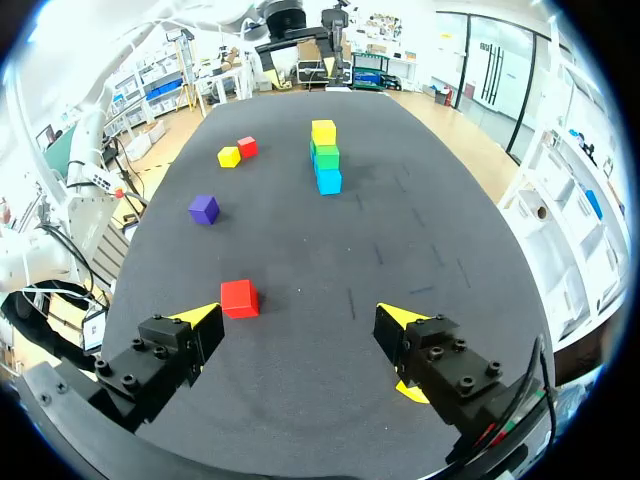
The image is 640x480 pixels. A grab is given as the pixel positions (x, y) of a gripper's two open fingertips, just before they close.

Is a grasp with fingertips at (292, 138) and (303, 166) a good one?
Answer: No

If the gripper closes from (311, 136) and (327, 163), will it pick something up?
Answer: Yes

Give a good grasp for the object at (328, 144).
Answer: [[303, 144], [344, 142]]

